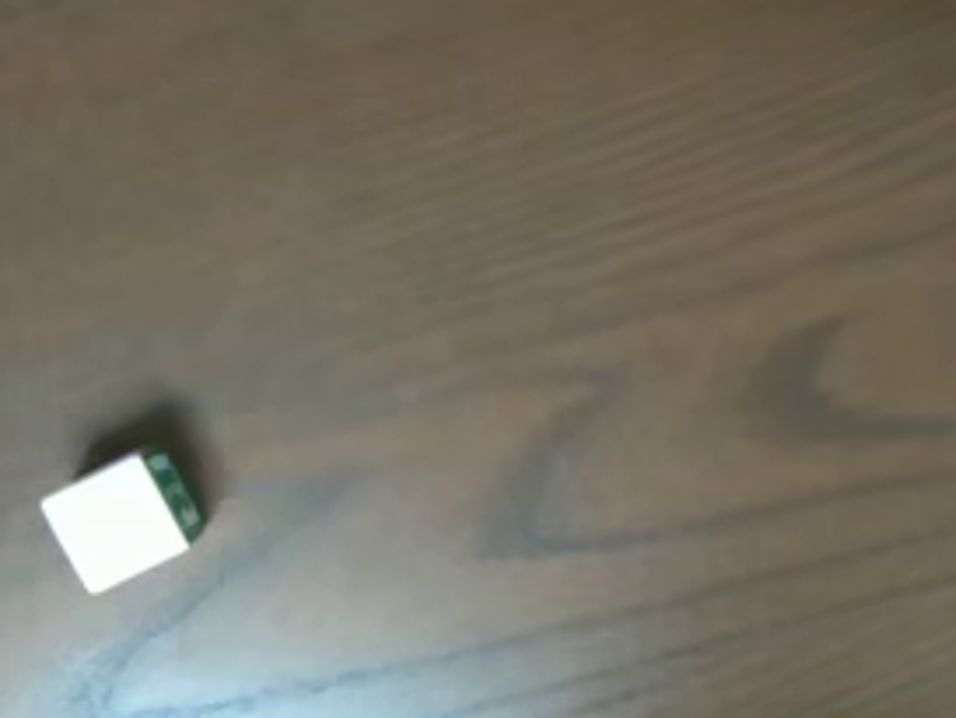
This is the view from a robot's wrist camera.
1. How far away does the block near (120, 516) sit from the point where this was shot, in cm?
31.2
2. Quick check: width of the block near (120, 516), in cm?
3.6
